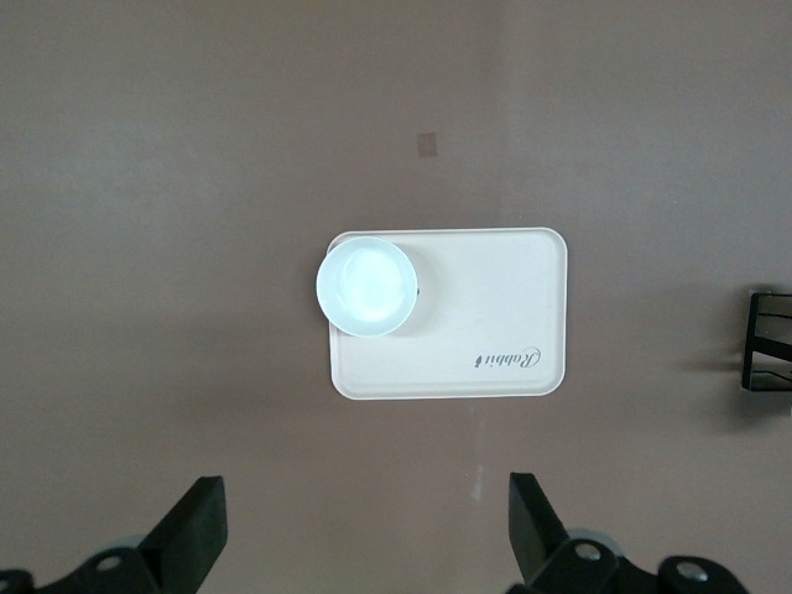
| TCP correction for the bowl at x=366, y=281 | 3 centimeters left, 5 centimeters up |
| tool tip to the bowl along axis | 44 centimeters |
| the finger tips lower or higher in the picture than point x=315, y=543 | higher |
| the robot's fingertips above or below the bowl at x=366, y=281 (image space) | below |
